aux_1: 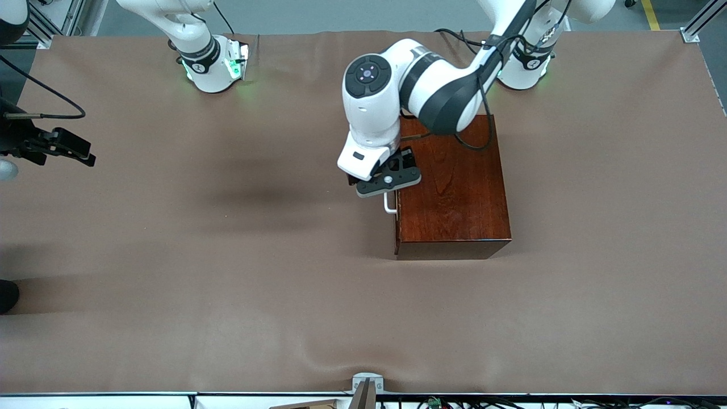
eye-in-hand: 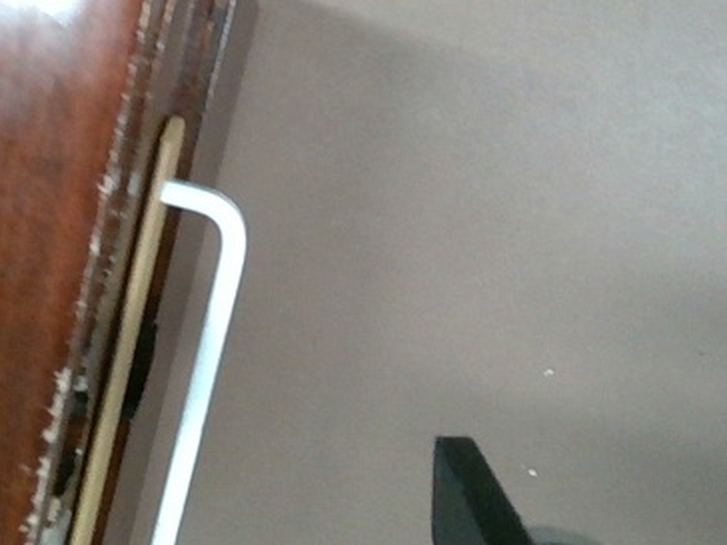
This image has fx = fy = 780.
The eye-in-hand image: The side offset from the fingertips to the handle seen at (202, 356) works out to 0.7 centimetres to the left.
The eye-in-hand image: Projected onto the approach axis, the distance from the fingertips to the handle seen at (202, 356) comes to 9.2 centimetres.
